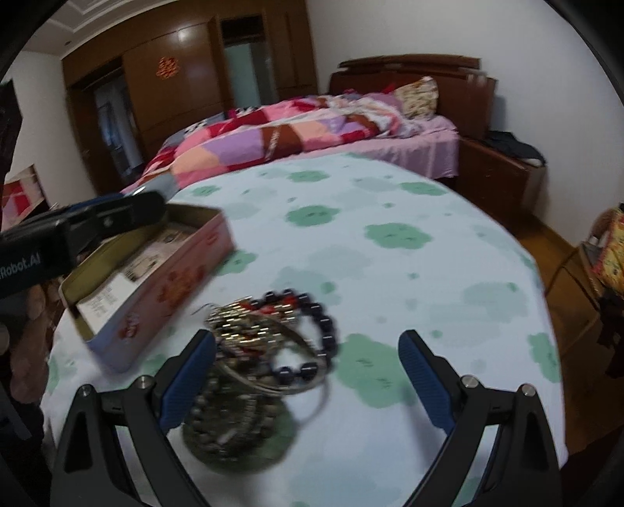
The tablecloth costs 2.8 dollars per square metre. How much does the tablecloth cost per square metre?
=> It costs 2.8 dollars per square metre.
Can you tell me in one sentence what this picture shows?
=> A gripper's open jaws face a pile of beaded and metallic jewellery on a table with a green-patterned cover, beside an open box, with a bedroom behind.
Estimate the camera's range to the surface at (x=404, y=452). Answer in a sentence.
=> I'd say 0.093 m.
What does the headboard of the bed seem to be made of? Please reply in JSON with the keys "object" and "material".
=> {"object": "headboard", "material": "wood"}
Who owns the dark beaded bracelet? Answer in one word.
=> Unknown
